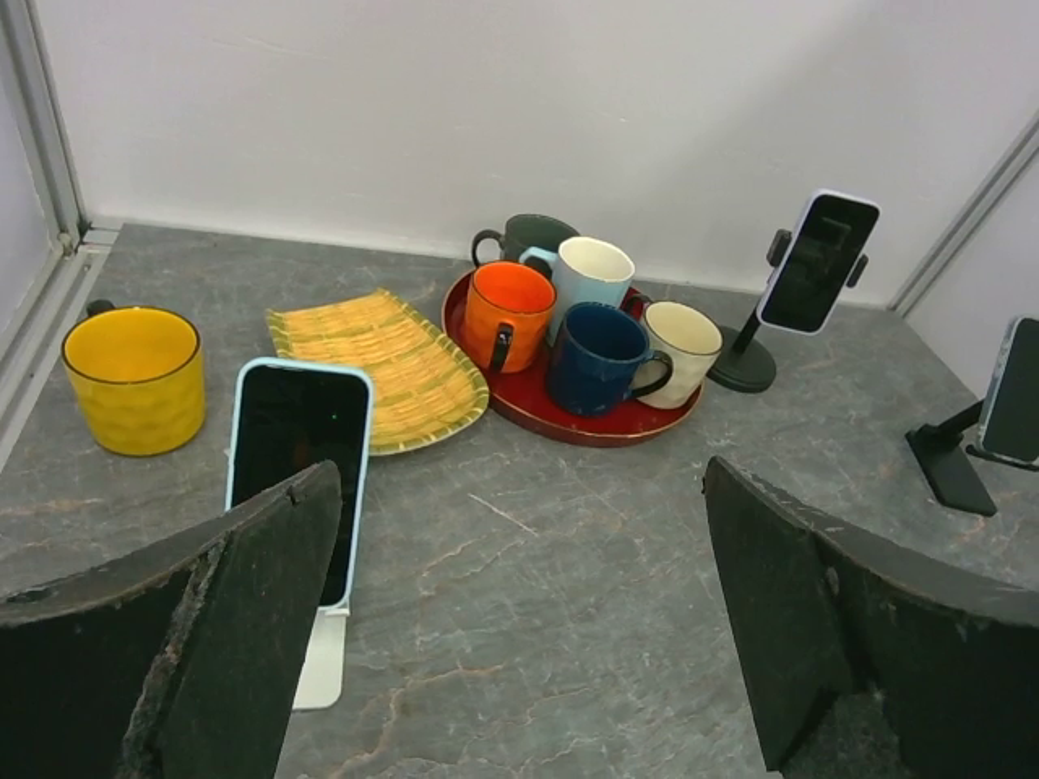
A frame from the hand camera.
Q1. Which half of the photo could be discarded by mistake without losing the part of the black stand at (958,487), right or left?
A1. left

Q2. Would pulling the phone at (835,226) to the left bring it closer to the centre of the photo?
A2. yes

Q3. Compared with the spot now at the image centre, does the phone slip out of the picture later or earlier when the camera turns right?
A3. later

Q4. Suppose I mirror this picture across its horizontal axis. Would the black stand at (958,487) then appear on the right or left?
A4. right

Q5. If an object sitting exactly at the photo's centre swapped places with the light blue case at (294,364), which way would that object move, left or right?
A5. left

